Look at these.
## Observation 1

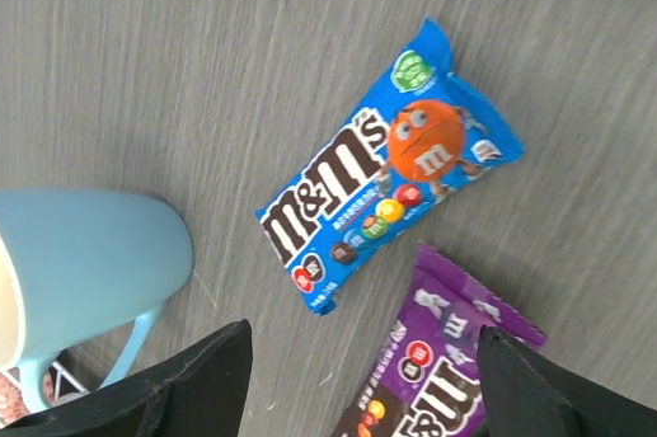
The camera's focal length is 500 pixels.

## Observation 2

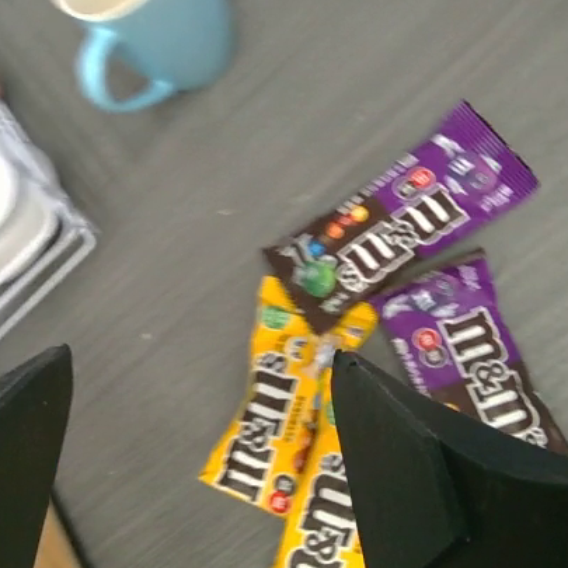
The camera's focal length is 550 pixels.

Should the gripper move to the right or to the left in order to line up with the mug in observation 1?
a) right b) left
b

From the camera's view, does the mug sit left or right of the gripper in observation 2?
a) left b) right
a

